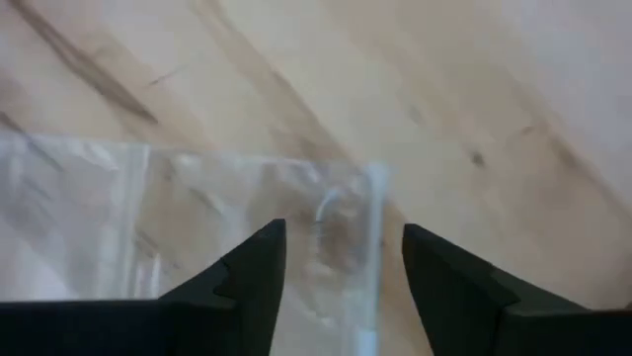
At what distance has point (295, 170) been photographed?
148 mm

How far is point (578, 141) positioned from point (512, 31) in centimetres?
6.5

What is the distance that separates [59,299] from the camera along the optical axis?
0.14 meters

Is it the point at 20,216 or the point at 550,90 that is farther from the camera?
the point at 550,90

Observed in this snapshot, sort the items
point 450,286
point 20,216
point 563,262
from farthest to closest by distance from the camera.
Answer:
point 563,262
point 20,216
point 450,286

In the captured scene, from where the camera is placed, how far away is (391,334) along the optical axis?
15.1 centimetres

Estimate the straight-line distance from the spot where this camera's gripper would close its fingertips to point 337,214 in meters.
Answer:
0.04

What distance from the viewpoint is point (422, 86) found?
0.15m

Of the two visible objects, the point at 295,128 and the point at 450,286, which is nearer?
the point at 450,286

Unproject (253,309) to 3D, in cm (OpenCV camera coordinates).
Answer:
(-1.4, 2.7, 6.7)

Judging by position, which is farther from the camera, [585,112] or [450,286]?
[585,112]

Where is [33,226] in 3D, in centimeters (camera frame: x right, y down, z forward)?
(-12.4, 2.1, 13.8)

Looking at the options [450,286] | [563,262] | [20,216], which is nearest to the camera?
[450,286]

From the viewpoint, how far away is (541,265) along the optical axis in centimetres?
15.8

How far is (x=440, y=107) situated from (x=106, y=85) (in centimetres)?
15.4

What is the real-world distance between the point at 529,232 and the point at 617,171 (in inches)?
2.25

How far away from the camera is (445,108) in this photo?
155 mm

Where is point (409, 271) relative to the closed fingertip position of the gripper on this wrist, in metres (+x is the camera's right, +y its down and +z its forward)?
(0.018, 0.010, -0.010)

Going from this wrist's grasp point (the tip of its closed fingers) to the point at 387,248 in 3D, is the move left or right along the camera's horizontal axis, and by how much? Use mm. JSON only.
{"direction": "right", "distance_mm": 22}

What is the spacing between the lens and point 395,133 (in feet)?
0.50

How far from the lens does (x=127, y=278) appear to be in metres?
0.14

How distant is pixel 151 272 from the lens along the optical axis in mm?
142

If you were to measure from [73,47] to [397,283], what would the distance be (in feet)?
0.59

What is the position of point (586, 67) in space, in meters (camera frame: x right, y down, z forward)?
(0.137, -0.057, 0.161)

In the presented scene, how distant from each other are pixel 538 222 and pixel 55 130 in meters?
0.23

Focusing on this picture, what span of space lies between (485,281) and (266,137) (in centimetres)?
10.7

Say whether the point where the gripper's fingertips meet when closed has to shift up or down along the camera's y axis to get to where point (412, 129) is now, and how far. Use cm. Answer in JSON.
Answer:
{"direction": "up", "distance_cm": 4.2}
